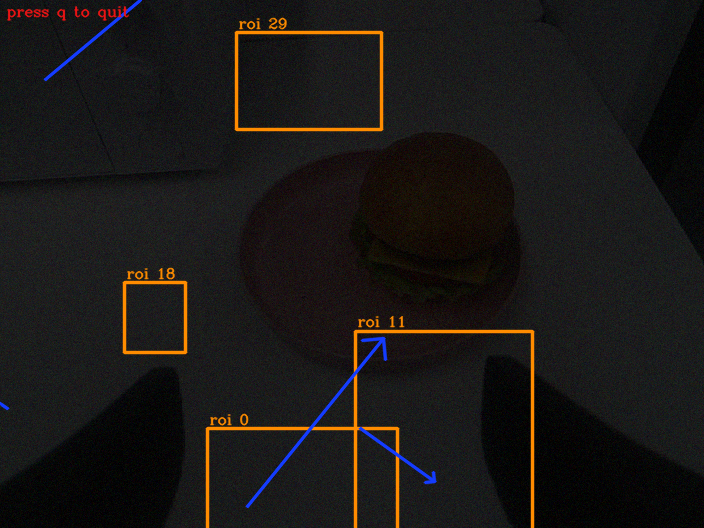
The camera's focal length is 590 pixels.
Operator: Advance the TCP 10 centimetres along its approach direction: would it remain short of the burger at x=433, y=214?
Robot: Yes
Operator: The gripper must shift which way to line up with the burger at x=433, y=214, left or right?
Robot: For the burger at x=433, y=214, it's right.
